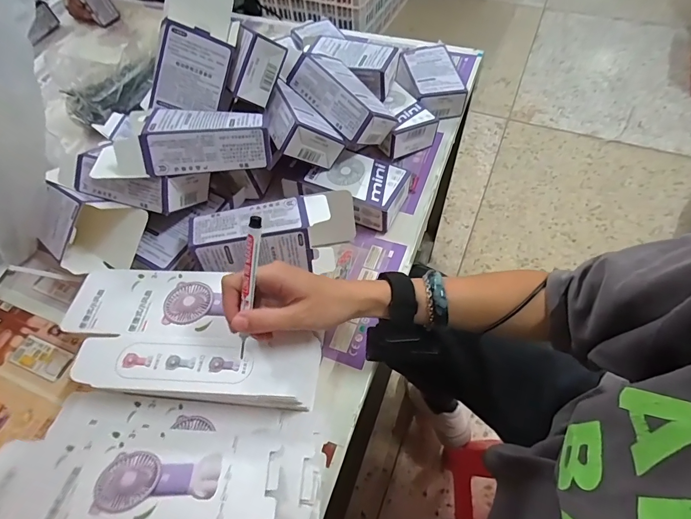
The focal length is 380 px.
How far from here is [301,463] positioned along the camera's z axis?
13.80 inches

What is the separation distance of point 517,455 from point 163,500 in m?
0.407

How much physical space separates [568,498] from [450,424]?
582 mm

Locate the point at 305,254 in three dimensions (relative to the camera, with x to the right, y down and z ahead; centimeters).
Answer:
(-4.9, -0.6, 45.8)

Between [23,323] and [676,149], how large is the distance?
6.692 feet

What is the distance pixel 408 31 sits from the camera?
2.418 meters

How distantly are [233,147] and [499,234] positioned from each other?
1.133m

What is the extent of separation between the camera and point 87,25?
882 mm

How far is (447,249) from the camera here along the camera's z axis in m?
1.301

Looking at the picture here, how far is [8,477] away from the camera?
32.5cm

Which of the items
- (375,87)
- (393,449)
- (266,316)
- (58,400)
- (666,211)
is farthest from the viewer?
(666,211)

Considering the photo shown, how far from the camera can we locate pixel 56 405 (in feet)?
1.393

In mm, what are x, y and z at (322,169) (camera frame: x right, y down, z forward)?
(-32, -122, 517)

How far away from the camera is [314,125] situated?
467 mm

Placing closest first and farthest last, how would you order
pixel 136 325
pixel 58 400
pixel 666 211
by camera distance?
1. pixel 136 325
2. pixel 58 400
3. pixel 666 211

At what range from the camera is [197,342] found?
373 mm

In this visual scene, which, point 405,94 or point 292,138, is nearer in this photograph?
point 292,138

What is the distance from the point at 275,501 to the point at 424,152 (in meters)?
0.489

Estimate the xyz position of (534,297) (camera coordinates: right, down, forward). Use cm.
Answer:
(18.0, 3.7, 36.3)

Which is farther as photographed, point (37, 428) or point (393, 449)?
point (393, 449)

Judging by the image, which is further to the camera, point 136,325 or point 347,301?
point 136,325

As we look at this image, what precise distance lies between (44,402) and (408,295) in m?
0.421

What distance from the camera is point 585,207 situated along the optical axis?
4.520 feet
